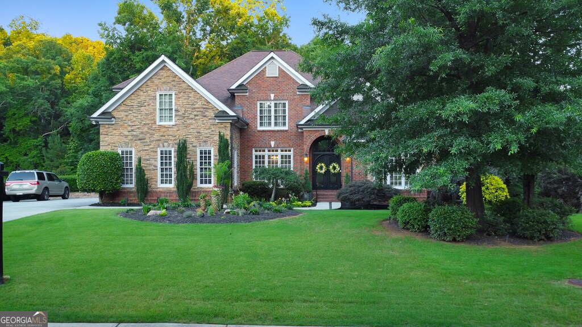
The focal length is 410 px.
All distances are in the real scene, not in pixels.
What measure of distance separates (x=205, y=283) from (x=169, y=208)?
918cm

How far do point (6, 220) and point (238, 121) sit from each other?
10.6m

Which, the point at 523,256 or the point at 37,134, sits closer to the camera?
the point at 523,256

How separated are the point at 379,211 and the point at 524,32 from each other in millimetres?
8543

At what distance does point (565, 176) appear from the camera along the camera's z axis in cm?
1659

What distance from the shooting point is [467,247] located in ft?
28.6

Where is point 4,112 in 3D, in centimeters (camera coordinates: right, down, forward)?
(-2543, -451, 3650)

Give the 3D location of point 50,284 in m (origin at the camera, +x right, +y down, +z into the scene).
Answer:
(-3.54, 1.78, 6.06)

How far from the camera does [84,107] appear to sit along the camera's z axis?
105 ft

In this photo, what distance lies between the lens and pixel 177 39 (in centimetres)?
3303

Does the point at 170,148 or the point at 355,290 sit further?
the point at 170,148

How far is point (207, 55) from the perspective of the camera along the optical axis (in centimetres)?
3781

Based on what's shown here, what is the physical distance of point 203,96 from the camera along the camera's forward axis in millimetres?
20062

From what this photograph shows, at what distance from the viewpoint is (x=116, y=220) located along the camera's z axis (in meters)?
12.6

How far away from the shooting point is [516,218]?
9820mm

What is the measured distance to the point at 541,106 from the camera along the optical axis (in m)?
7.71

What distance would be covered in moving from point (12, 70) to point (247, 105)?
28424 millimetres

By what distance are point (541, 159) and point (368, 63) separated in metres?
4.29

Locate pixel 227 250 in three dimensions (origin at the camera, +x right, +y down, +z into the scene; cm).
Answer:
(-130, 177, 839)

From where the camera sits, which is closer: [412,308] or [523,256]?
[412,308]

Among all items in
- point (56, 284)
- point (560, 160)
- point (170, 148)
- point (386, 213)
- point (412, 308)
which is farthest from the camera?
point (170, 148)

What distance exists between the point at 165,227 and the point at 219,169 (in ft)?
12.6

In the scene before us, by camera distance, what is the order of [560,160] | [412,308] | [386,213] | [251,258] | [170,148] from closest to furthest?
1. [412,308]
2. [251,258]
3. [560,160]
4. [386,213]
5. [170,148]
